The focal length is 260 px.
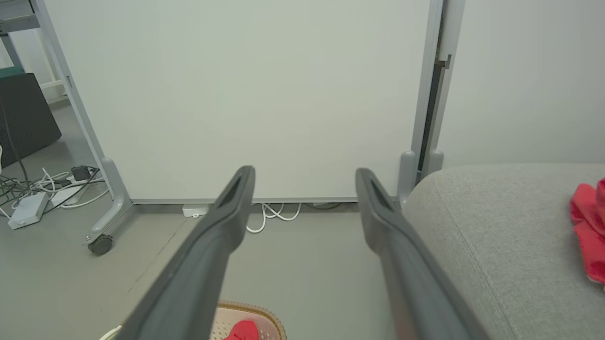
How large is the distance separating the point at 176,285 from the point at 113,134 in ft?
3.059

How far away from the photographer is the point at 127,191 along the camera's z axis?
0.904 meters

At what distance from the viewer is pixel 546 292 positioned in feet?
0.730

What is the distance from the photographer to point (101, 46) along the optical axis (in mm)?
659

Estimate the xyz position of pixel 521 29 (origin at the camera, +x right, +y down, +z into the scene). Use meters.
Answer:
(0.511, -0.328, 0.553)

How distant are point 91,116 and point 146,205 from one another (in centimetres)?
39.3

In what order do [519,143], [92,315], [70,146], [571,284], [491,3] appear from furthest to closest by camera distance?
[70,146] > [519,143] > [92,315] > [491,3] > [571,284]

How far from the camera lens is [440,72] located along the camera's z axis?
62.9 cm

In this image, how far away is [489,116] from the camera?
66.6 centimetres

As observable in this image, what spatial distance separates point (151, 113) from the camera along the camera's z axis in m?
0.744

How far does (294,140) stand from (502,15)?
23.15 inches

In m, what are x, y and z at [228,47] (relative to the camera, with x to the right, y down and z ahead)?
(-0.189, -0.310, 0.637)

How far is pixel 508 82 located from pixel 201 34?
30.90 inches

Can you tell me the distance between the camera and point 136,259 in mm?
775

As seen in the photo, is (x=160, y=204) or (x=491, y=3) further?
(x=160, y=204)

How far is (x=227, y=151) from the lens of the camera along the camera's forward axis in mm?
788

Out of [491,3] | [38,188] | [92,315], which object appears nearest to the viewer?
[491,3]

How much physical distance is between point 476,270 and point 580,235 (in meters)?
0.102

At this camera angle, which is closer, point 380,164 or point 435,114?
point 435,114

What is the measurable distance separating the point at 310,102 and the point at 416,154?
1.143 ft

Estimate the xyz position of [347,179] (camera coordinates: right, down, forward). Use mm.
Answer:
(139, 29, 803)

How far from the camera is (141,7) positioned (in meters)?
0.605

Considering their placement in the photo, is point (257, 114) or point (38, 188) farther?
point (38, 188)
